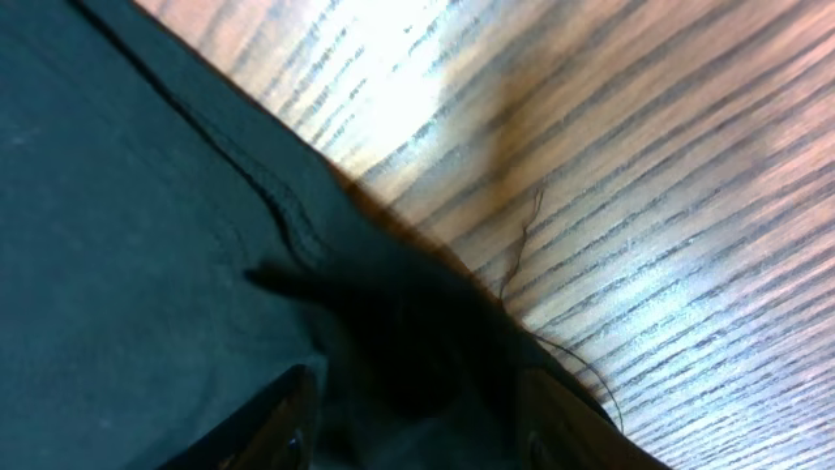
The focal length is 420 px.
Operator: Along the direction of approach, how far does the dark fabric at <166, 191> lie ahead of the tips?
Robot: 3.4 centimeters
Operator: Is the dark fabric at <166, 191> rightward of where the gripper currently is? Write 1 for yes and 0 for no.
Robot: 0
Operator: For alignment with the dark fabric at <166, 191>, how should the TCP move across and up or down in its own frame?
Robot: 6.6 centimeters left; 3.5 centimeters up
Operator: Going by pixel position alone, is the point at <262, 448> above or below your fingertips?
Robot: below
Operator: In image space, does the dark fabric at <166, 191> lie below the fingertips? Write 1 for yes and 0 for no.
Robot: 0
